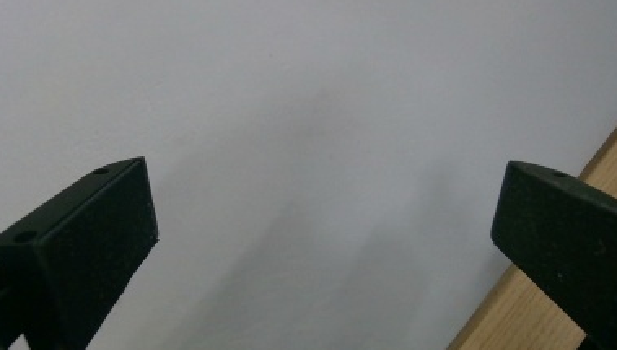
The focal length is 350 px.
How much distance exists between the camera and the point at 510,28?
0.160m

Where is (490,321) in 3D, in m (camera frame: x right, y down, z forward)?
(0.057, 0.046, 0.110)

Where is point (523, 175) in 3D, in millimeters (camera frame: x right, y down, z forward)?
(52, 0, 86)

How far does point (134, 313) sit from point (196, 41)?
0.133 meters

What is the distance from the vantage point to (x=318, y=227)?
0.133 meters

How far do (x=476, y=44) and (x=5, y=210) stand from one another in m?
0.223

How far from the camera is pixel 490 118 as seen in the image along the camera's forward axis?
5.61 inches

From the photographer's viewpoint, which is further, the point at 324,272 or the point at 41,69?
the point at 41,69

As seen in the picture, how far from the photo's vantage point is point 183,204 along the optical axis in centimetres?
14.4

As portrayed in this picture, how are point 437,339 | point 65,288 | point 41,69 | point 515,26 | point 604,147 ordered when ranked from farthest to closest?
point 41,69 → point 515,26 → point 604,147 → point 437,339 → point 65,288

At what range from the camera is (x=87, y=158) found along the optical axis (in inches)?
6.30

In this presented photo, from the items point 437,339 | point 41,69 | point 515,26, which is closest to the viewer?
point 437,339

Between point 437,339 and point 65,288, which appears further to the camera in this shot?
point 437,339

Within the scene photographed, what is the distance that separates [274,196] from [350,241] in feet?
0.114

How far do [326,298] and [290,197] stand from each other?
0.040m

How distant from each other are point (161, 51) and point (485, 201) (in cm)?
16.8

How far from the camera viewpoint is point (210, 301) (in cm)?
12.6

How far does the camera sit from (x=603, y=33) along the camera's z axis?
153 millimetres

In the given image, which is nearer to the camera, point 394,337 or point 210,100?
point 394,337

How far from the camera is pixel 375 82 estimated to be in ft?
0.514

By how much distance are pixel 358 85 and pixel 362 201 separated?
5.4cm

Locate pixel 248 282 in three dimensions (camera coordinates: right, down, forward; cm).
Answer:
(-2.2, 3.9, 12.7)

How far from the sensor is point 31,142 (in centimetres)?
16.9
